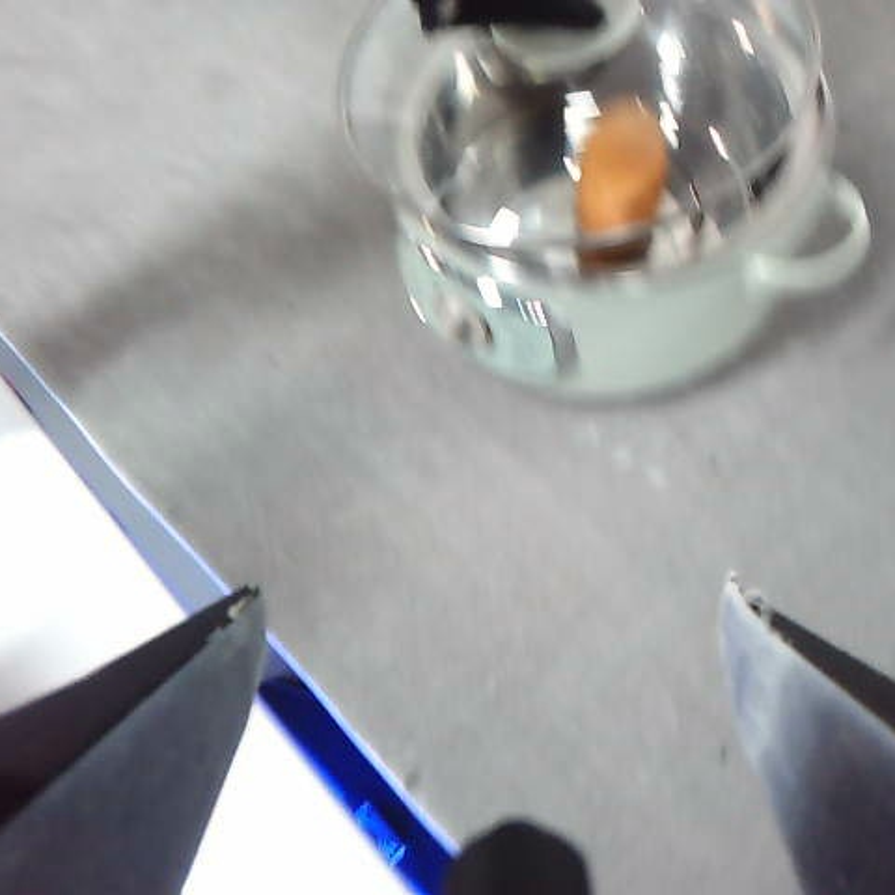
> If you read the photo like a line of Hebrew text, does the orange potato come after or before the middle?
Before.
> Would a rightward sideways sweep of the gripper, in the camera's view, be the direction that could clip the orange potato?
Yes.
